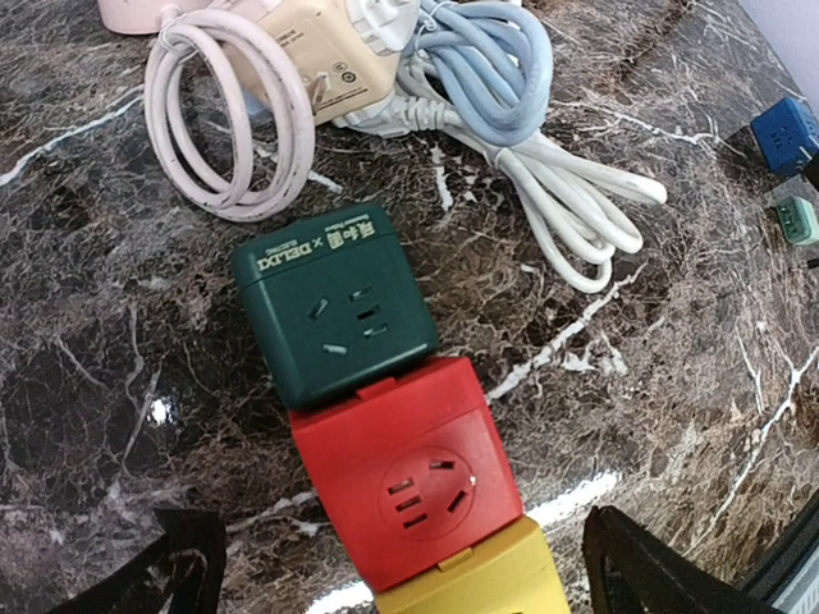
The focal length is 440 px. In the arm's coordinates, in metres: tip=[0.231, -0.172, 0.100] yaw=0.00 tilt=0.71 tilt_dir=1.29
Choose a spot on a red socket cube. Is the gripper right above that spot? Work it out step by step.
Red socket cube: at (405, 461)
Spot straight below the gripper: (386, 517)
Gap right in the picture ≈ 0.005 m
Gap up in the picture ≈ 0.017 m
Picture right, in the arm's axes = (cos(yaw), sin(yaw)) = (cos(0.00), sin(0.00)) = (1.000, 0.000)
Picture up, in the arm's axes = (-sin(yaw), cos(yaw)) = (0.000, 1.000)
Move = gap right × picture right + gap up × picture up = 0.005 × (1.000, 0.000) + 0.017 × (0.000, 1.000) = (0.005, 0.017) m
Target = tip + move = (0.231, -0.172) + (0.005, 0.017) = (0.236, -0.155) m
Distance to move = √(0.005² + 0.017²) = 0.018 m
Lined up (within 0.02 m)? 0.018 < 0.02, so yes
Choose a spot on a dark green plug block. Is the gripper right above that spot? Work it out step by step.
Dark green plug block: at (339, 316)
Spot straight below the gripper: (386, 517)
Gap right in the picture ≈ -0.014 m
Gap up in the picture ≈ 0.061 m
Picture right, in the arm's axes = (cos(yaw), sin(yaw)) = (cos(0.00), sin(0.00)) = (1.000, 0.000)
Picture up, in the arm's axes = (-sin(yaw), cos(yaw)) = (0.000, 1.000)
Move = gap right × picture right + gap up × picture up = -0.014 × (1.000, 0.000) + 0.061 × (0.000, 1.000) = (-0.014, 0.061) m
Target = tip + move = (0.231, -0.172) + (-0.014, 0.061) = (0.217, -0.111) m
Distance to move = √((-0.014)² + 0.061²) = 0.063 m
Lined up (within 0.02 m)? 0.063 ≥ 0.02, so no
